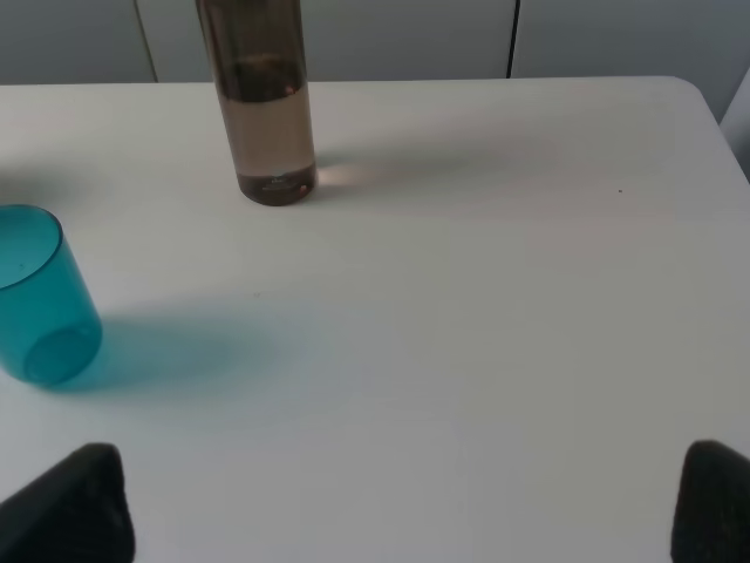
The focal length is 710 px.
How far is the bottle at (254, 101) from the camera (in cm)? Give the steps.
True size ≈ 5.7 cm
Opposite edges: (221, 105), (308, 96)
Size in the image = sqrt((308 - 221)^2 + (105 - 96)^2) = 87 px
Distance = focal length * true size / size in the image = 710 * 5.7 / 87 = 46.5 cm
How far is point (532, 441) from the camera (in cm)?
38.7
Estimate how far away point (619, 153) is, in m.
0.565
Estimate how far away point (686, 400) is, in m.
0.402
